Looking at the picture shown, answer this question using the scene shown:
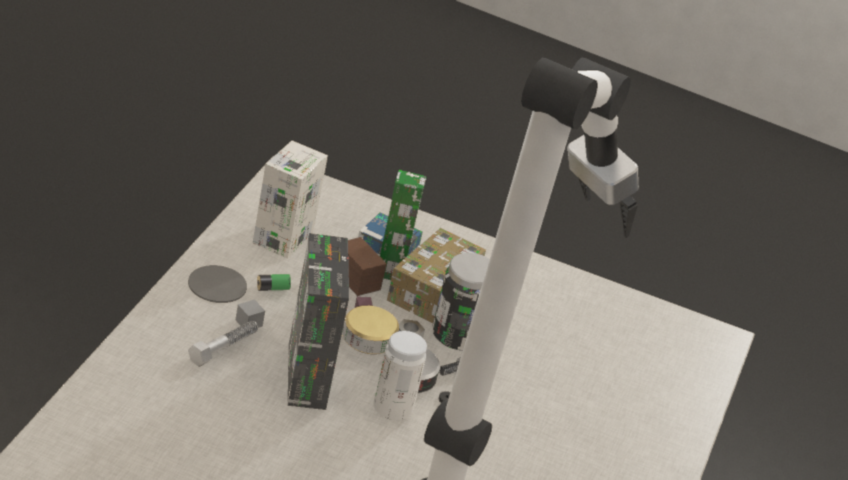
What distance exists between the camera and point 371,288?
2921 mm

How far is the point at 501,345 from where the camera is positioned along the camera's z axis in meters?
2.36

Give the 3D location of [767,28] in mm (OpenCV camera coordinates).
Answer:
(982, -605, 5184)

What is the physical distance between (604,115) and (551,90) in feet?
1.07

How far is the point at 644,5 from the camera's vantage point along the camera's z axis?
5313mm

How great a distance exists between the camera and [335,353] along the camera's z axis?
2.61 metres

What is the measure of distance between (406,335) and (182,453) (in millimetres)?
366

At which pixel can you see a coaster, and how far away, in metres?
[217, 284], 2.863 metres

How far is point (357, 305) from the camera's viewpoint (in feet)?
9.39

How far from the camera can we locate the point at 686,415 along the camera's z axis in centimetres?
282.3

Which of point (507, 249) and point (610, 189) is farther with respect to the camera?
point (610, 189)

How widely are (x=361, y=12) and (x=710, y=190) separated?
3.931ft

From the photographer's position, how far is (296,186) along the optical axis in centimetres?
288.3

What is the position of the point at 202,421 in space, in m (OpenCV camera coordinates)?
(-0.318, 0.261, 2.602)

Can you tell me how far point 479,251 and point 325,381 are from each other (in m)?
0.44

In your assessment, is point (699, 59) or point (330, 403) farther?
point (699, 59)

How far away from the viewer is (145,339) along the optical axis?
2727mm

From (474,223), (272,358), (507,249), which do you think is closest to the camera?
(507,249)
